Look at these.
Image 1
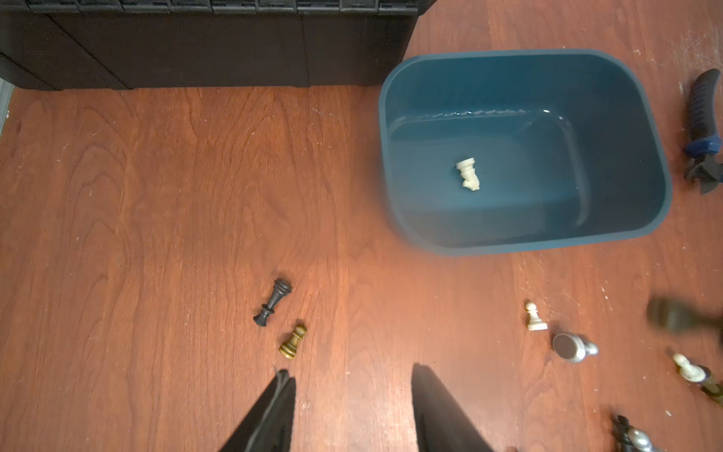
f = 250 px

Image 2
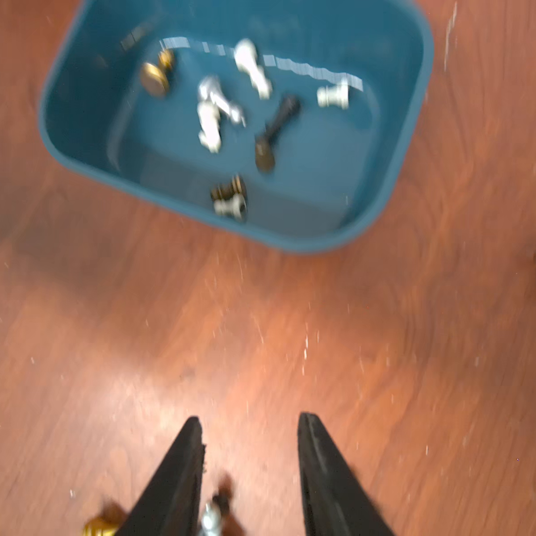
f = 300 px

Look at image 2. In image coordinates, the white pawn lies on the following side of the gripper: left.
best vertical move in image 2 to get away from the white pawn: down
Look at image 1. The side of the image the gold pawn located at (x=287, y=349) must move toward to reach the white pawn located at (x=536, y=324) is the right.
